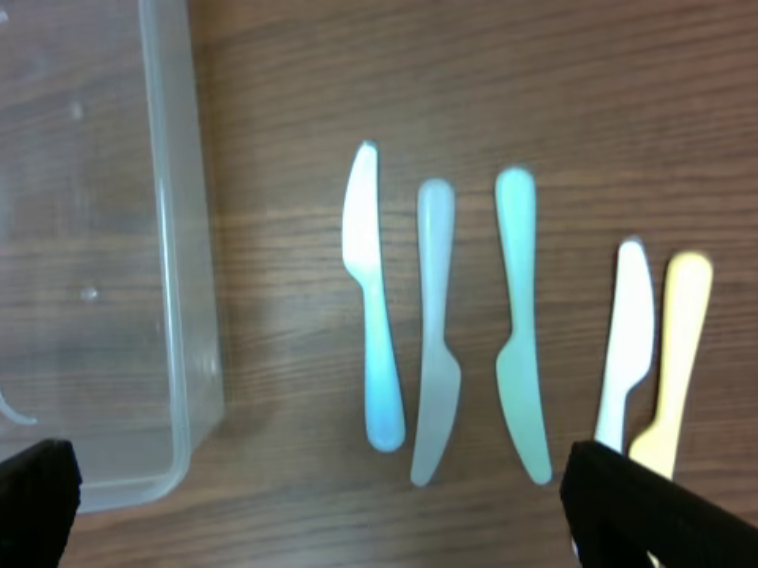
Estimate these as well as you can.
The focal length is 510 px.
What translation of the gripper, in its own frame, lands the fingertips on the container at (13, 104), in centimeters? left by 20.1 cm; up by 3.8 cm; forward by 28.3 cm
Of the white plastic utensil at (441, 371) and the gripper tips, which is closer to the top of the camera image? the white plastic utensil at (441, 371)
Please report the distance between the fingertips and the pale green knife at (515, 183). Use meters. 0.246 m
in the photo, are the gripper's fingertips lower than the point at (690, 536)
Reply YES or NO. NO
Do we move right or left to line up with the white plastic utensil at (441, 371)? right
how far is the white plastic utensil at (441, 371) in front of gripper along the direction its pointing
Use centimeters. 17.4 cm
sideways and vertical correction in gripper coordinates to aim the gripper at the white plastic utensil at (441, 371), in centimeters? right by 7.2 cm; down by 9.7 cm
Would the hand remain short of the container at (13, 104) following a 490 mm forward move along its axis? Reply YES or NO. NO
